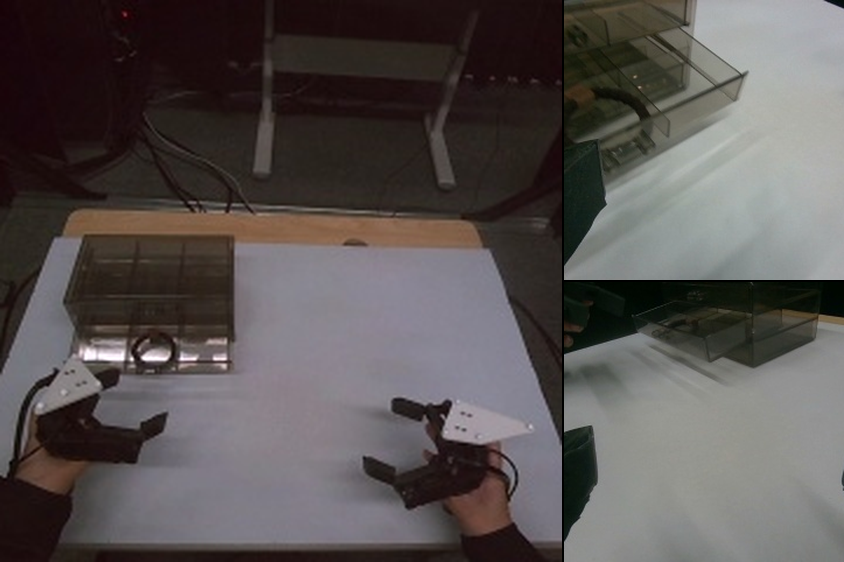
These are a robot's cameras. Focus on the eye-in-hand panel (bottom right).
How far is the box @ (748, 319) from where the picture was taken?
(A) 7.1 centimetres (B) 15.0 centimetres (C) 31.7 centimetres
(C) 31.7 centimetres

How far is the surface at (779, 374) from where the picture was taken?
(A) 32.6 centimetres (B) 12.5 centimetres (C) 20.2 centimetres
(A) 32.6 centimetres

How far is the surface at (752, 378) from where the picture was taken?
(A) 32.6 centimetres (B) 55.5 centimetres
(A) 32.6 centimetres

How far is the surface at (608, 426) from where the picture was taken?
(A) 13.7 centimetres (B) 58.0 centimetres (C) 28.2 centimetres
(C) 28.2 centimetres

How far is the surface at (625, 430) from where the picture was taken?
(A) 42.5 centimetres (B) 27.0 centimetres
(B) 27.0 centimetres

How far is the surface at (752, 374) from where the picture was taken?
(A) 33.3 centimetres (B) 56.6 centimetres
(A) 33.3 centimetres

